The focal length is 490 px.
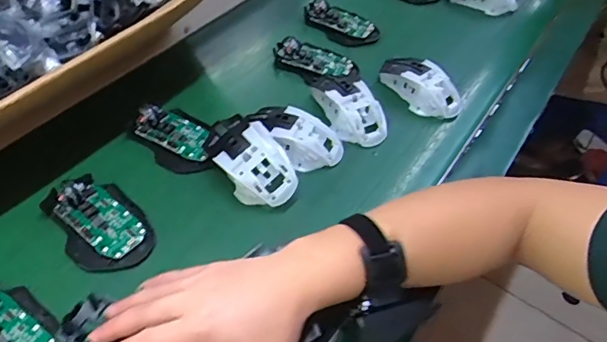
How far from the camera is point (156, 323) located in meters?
0.370

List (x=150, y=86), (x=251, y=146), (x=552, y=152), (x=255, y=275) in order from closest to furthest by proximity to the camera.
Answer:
1. (x=255, y=275)
2. (x=251, y=146)
3. (x=150, y=86)
4. (x=552, y=152)

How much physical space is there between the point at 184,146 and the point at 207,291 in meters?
0.211

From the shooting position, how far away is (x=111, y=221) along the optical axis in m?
0.472

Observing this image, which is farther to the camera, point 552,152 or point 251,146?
point 552,152

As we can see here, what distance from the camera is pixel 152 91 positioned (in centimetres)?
72.9

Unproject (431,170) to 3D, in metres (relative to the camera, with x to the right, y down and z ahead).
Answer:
(0.148, 0.000, 0.571)

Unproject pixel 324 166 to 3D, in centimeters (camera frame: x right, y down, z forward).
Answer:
(2.3, -0.5, 55.0)

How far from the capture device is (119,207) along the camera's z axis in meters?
0.482

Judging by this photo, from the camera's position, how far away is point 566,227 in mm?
380

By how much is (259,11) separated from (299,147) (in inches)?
10.16

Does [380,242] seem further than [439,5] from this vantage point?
No

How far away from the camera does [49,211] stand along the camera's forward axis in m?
0.470

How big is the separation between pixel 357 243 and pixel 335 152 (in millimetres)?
167

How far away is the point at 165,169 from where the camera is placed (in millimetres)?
530

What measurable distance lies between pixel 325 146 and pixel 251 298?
23.6cm

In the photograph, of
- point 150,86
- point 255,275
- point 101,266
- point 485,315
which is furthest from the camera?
point 485,315

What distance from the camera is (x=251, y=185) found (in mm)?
485

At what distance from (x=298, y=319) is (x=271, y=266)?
1.72 inches

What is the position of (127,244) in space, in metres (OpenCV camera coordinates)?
(-0.162, 0.068, 0.456)

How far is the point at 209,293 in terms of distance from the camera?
0.370m

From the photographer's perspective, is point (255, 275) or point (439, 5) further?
point (439, 5)

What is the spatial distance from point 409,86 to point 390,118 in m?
0.061
